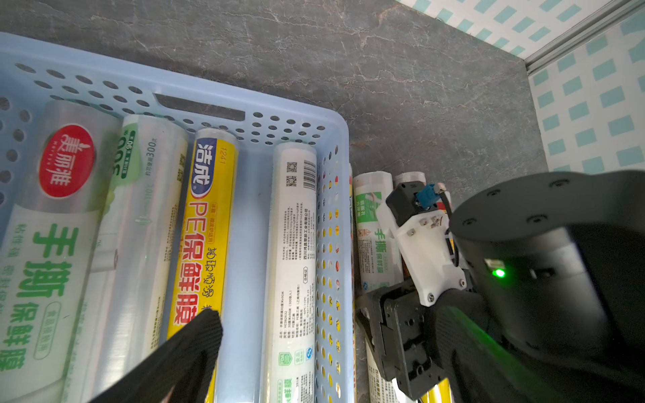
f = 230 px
Q1. Please say if the roll located at (290,304) is on the left or right of the tool.
A1. Left!

Q2. Operator question: is the red logo to the gripper's left in this view? (yes/no)
A2. Yes

Q3. Is the blue basket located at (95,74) at a distance of less than 5 in from the tips of the gripper fingers? (yes/no)
A3. No

Q4. Teleop check: in the wrist view, should I jog up or down to line up with the red logo, and how far, in inches?
A4. Estimate: 1.6 in up.

Q5. Along the direction of approach, how far does the red logo lie ahead of the tips, in inches?
A5. It's 3.8 in.

Q6. Ignoring left-right and up-down, how far ahead of the fingers along the gripper's pointing direction is the roll located at (290,304), in inches?
A6. 2.9 in in the pointing direction.

